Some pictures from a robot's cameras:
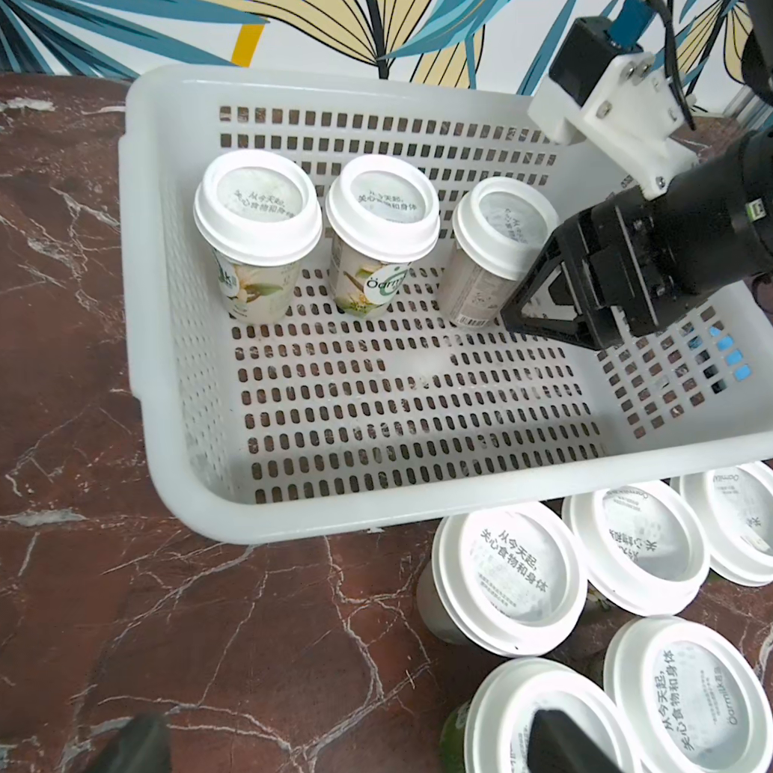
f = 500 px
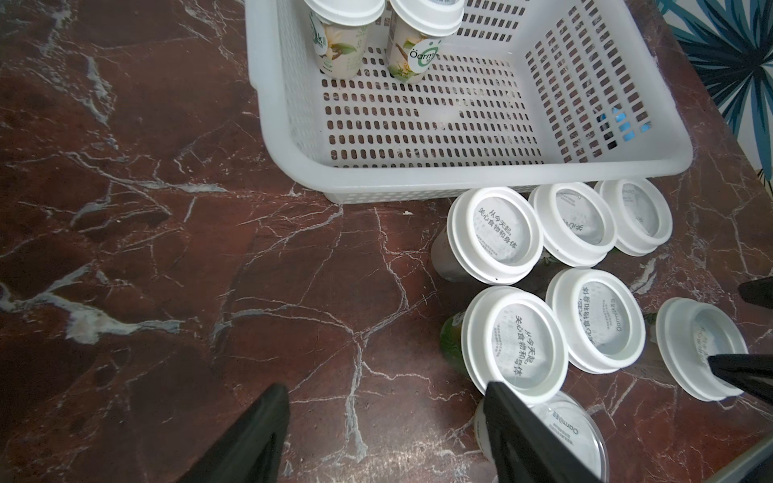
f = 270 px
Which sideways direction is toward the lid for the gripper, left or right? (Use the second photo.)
right

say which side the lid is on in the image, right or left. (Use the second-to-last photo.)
left

